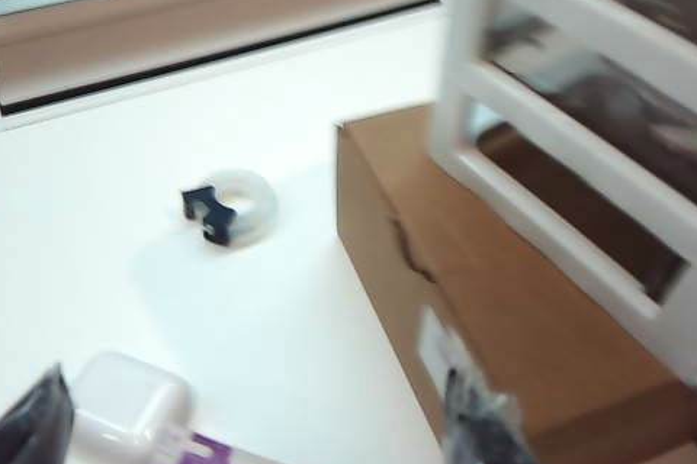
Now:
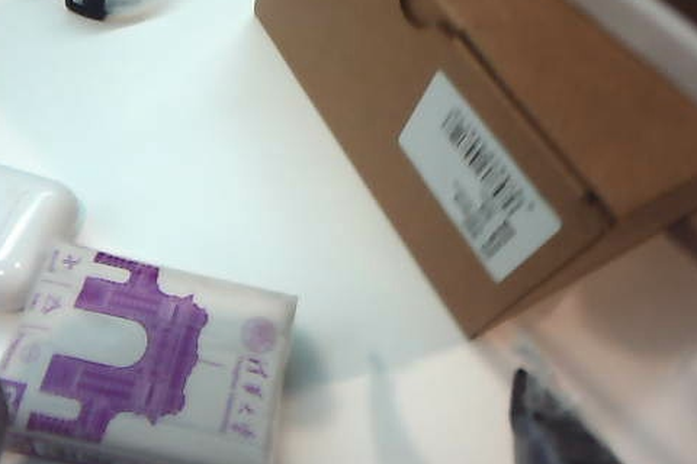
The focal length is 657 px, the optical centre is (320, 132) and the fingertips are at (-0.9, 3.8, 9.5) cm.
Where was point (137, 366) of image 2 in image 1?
out of view
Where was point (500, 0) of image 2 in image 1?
[473, 248]
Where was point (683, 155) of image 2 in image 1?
[603, 385]
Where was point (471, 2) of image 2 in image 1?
[448, 252]
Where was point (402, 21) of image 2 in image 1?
[404, 263]
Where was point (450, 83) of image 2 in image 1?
[434, 314]
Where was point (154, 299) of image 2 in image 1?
out of view
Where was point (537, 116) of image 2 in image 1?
[481, 349]
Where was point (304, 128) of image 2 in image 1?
[363, 328]
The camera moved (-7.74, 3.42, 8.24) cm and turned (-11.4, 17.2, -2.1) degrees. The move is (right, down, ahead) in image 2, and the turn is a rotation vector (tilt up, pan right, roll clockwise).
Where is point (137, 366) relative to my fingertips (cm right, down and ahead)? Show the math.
In image 1: out of view, so can't triangulate
Estimated depth: about 17.2 cm
Right of the camera = (x - centre x) * depth / focal length = (137 - 320) * 17.2 / 657 = -4.8 cm
Down from the camera = (y - centre y) * depth / focal length = (366 - 132) * 17.2 / 657 = 6.1 cm
Offset = (right, down, depth) - fingertips = (-4.8, 6.1, 17.2) - (-0.9, 3.8, 9.5) = (-3.9, 2.3, 7.7) cm
Between the fingers? no
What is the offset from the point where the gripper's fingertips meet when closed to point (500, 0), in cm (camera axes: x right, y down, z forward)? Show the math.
In image 1: (473, 248)
Lens distortion: small
With the camera's turn undone = (473, 248) rotated by (11.4, -17.2, 2.1) degrees = (270, 116)
Disparity in x = 270 - 500 = -230 px
Pixels from centre = 270 - 320 = -50 px
Depth = (focal length * move right - pixels from centre * move ahead) / disparity = (657 * (-7.74) - (-50) * 8.24) / (-230) = (-5085.18 - (-412)) / (-230) = -4673.18 / (-230) = 20.3 cm
Right of the camera = (x - centre x) * depth / focal length = (500 - 320) * 20.3 / 657 = 5.6 cm
Down from the camera = (y - centre y) * depth / focal length = (0 - 132) * 20.3 / 657 = -4.1 cm
Offset = (right, down, depth) - fingertips = (5.6, -4.1, 20.3) - (-0.9, 3.8, 9.5) = (6.5, -7.9, 10.8) cm
Between the fingers? no
